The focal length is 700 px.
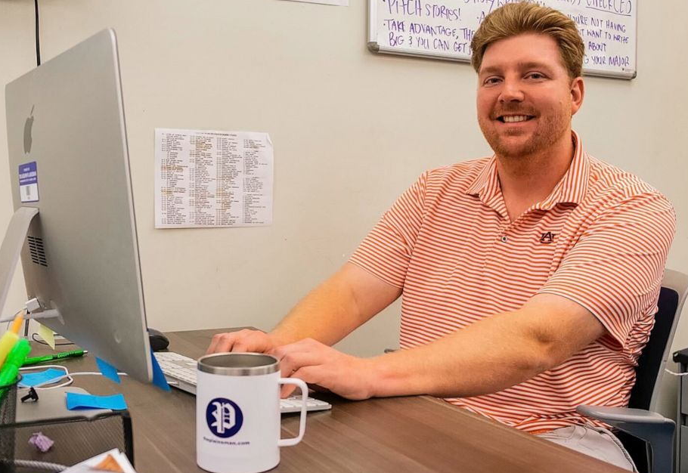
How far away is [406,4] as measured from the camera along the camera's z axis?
191 centimetres

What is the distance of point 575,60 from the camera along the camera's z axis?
1441 mm

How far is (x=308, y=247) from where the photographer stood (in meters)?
1.88

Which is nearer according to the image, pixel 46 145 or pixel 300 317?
pixel 46 145

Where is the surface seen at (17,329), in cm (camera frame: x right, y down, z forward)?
(-30, 9, 64)

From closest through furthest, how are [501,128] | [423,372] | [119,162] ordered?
[119,162] < [423,372] < [501,128]

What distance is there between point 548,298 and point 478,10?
1.17 metres

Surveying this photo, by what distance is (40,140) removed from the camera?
80 centimetres

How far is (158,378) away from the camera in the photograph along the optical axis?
70cm

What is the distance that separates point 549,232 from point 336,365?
0.57m

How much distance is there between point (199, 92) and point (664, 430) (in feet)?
4.08

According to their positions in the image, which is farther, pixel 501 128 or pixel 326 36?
pixel 326 36

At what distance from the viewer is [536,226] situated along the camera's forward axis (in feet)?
4.38

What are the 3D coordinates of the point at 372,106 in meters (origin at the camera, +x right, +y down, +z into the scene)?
(0.08, -0.36, 1.92)

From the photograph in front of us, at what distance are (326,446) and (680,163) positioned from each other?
2.04 meters

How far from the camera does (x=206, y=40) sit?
172 centimetres

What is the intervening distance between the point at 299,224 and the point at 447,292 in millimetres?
584

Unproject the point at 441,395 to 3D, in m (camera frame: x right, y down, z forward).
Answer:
(0.14, 0.23, 1.03)

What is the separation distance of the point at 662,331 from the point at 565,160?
14.9 inches

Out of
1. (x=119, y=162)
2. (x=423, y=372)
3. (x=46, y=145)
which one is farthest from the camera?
(x=423, y=372)

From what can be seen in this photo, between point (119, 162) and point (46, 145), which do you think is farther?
point (46, 145)

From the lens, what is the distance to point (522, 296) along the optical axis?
4.26 feet

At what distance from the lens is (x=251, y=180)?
1.78 m
